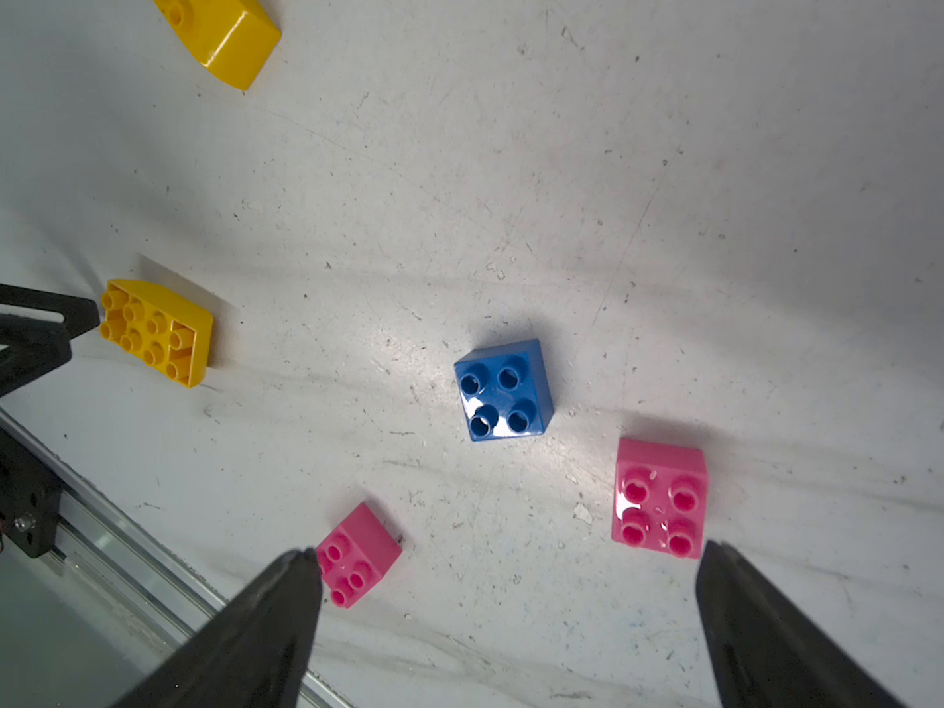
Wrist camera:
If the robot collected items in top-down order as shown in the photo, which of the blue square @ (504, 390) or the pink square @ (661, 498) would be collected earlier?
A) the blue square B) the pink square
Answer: A
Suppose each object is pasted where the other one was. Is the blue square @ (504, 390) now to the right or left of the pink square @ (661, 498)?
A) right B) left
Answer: A
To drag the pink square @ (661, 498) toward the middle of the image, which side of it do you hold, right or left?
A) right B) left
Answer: B
